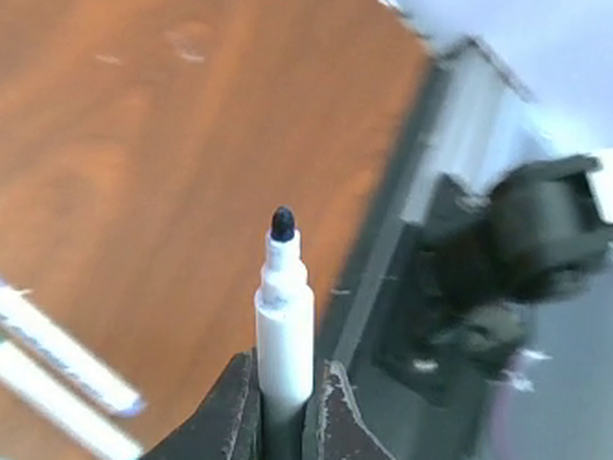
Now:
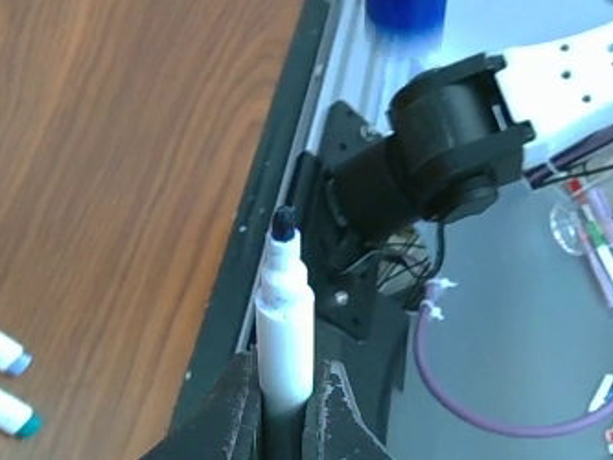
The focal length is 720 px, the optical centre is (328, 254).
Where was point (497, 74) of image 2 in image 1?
[592, 176]
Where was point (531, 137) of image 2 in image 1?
out of view
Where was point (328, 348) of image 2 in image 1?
[407, 413]
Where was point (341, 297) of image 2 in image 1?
[427, 365]
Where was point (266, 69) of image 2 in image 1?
[377, 142]
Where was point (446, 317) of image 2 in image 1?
[535, 390]
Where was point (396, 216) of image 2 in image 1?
[487, 293]
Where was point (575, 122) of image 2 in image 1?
out of view
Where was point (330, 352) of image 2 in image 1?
[409, 416]
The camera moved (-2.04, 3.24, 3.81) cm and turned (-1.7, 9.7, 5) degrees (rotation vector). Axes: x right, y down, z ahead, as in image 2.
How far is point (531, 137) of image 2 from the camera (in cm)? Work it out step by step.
Match in image 1: out of view, so can't triangulate
Depth ~ 42.0 cm
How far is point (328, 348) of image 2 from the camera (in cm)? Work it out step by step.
Match in image 1: (407, 413)
Lens distortion: small
With the camera's turn undone = (407, 413) rotated by (1.7, -9.7, -5) degrees = (297, 388)
Shift in y = 388 - 348 = 40 px
Pixels from centre = 388 - 254 = 134 px
Depth = (focal length * move down - pixels from centre * move ahead) / shift = (720 * 3.24 - 134 * 3.81) / 40 = (2332.8 - 510.54) / 40 = 1822.26 / 40 = 45.6 cm
